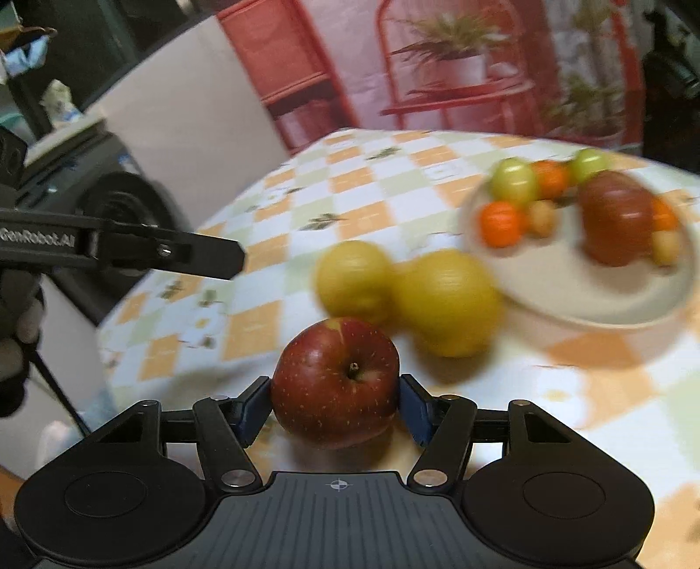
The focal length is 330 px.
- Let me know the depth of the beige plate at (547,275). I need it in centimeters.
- 19 centimeters
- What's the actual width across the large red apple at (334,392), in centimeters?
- 5 centimeters
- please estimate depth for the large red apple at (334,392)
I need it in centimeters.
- 12 centimeters
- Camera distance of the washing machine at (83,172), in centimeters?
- 82 centimeters
